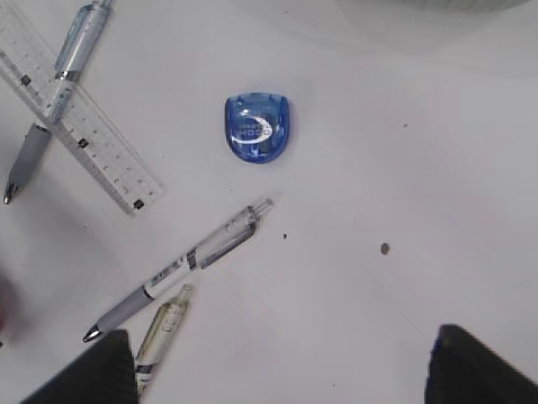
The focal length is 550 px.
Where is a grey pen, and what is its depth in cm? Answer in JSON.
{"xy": [240, 229], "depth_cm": 33.2}
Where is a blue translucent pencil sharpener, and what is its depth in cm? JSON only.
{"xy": [257, 116], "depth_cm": 31.5}
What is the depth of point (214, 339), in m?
0.35
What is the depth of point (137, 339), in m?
0.36
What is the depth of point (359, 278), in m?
0.33
